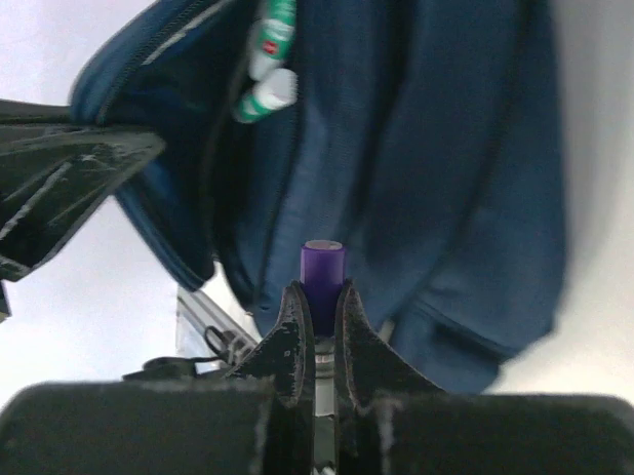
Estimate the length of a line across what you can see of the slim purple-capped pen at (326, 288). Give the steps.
Actual size: about 1.1 cm
Opposite edges: (302, 288), (340, 289)
Apparent size = sqrt((340 - 302)^2 + (289 - 288)^2) = 38 px
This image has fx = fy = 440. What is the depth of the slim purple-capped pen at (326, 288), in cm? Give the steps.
Distance from the camera = focal length * actual size / apparent size = 440 * 1.1 / 38 = 12.7 cm
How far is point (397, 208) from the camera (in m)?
0.213
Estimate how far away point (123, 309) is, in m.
0.729
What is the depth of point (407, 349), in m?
0.235
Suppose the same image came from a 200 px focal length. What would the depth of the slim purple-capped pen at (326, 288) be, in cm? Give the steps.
Distance from the camera = focal length * actual size / apparent size = 200 * 1.1 / 38 = 5.8 cm
